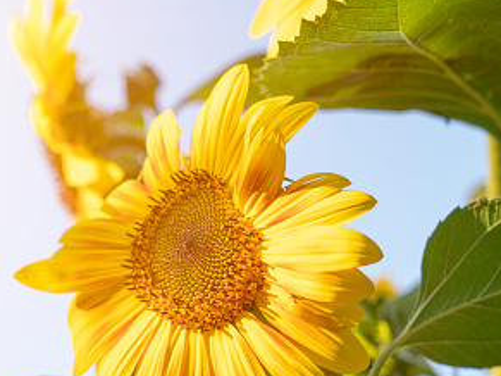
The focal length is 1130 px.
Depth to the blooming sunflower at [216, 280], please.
That's 44.2 centimetres.
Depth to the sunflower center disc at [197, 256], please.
That's 45.3 centimetres.
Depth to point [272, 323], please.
That's 42.2 centimetres.
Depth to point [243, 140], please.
That's 41.7 centimetres.
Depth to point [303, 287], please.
That's 40.4 centimetres.
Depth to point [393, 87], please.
That's 55.6 centimetres.
